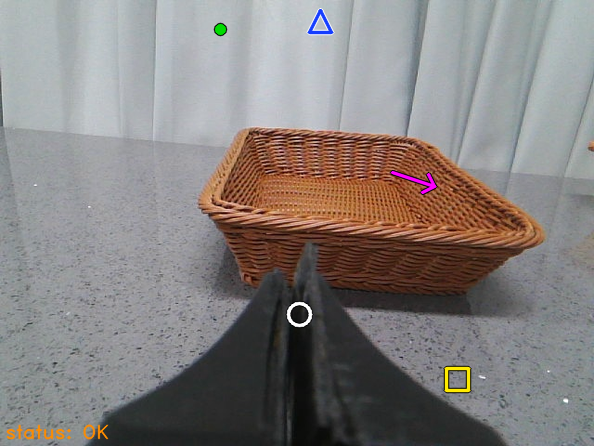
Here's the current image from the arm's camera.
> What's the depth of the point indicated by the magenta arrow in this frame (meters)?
Around 0.486 meters
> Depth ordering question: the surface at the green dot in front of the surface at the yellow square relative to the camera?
No
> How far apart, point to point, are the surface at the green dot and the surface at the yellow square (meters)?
Around 0.633 meters
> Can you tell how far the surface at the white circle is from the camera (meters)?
Around 0.103 meters
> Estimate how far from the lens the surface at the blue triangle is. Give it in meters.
Around 0.716 meters
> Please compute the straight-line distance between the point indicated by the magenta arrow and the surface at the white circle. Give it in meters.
Around 0.412 meters
